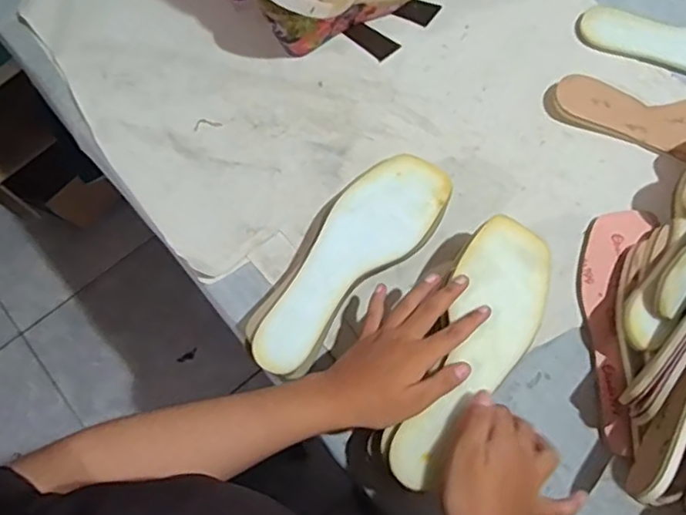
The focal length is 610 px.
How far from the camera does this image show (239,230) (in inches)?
24.75

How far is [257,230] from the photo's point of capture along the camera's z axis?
0.63m

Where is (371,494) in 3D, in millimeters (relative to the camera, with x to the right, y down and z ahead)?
(27, 219, 564)

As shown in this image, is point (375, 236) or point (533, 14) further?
point (533, 14)

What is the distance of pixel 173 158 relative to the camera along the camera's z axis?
2.124ft

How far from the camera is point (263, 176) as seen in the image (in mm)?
646

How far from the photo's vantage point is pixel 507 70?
27.01 inches

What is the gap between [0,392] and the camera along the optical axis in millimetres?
1328

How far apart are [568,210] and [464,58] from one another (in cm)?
20.8

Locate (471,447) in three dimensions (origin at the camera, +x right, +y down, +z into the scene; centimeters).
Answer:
(9.6, 14.2, 45.6)

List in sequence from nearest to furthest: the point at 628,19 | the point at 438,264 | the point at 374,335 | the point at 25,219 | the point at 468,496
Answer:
the point at 468,496 < the point at 374,335 < the point at 438,264 < the point at 628,19 < the point at 25,219

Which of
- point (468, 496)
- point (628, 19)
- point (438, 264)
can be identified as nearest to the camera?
point (468, 496)

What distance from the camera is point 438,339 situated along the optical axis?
0.51 meters

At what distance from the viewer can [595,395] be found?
0.59m

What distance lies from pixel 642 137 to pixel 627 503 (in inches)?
14.62

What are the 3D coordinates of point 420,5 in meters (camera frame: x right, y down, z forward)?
(0.089, -0.290, 0.704)

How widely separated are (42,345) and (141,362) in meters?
0.22

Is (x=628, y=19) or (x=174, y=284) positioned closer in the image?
(x=628, y=19)

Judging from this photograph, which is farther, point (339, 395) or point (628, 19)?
point (628, 19)

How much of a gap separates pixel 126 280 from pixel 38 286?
202mm

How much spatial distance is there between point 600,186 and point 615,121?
0.07m

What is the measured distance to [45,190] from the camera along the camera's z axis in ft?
4.18

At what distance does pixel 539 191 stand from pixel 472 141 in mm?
89
